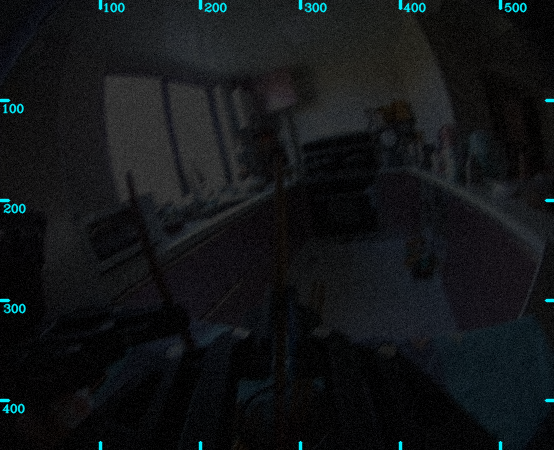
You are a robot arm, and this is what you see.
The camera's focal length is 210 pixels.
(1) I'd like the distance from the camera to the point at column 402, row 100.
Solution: 1.98 m.
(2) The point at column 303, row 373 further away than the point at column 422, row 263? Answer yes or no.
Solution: No.
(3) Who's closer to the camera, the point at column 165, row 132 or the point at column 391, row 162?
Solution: The point at column 165, row 132.
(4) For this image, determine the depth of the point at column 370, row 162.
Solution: 2.20 m.
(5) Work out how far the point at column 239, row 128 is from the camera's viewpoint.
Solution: 2.42 m.
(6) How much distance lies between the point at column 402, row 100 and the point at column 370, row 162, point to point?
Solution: 1.08 m.
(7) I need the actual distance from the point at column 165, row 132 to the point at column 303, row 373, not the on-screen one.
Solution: 2.09 m.
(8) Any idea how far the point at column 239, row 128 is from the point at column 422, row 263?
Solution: 2.51 m.
